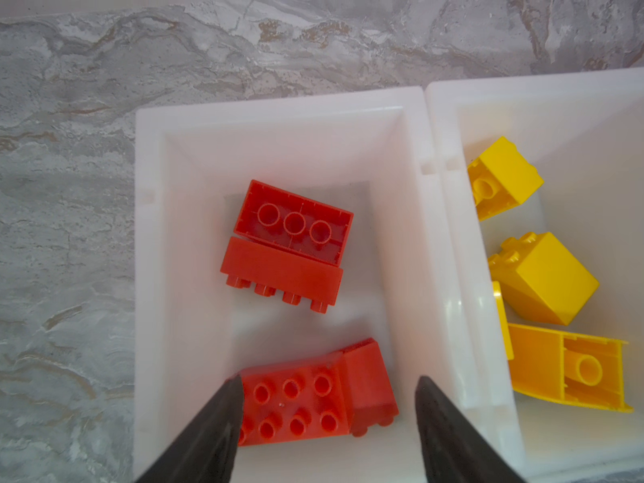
Prompt: how far forward along the gripper's pointing direction is the red bin at pixel (x=155, y=251) relative to the finger tips
Roughly is fine. Say it as you would aloud.
Response: one inch

Prompt: Are the gripper and the red bin at pixel (x=155, y=251) aligned to within 1 inch?
Response: no

